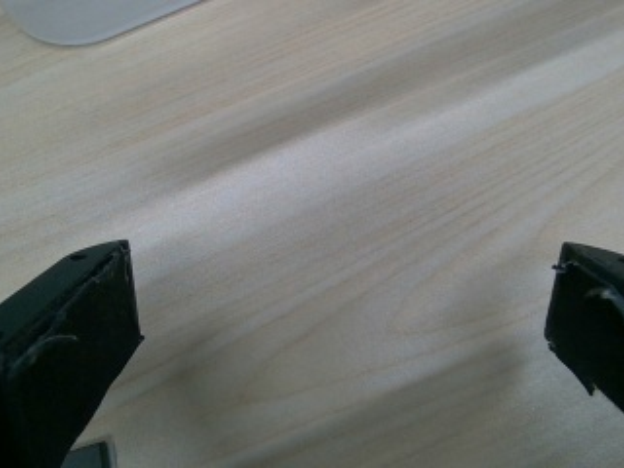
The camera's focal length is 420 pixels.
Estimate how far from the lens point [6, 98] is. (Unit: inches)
5.4 inches.
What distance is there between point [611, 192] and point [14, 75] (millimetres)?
I get 191 millimetres.
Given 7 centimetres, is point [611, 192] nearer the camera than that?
Nope
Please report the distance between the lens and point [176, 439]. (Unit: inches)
4.2 inches or so.
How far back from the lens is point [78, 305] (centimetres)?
It's roughly 6.9 centimetres from the lens.
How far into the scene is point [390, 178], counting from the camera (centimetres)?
It's about 12.5 centimetres away.
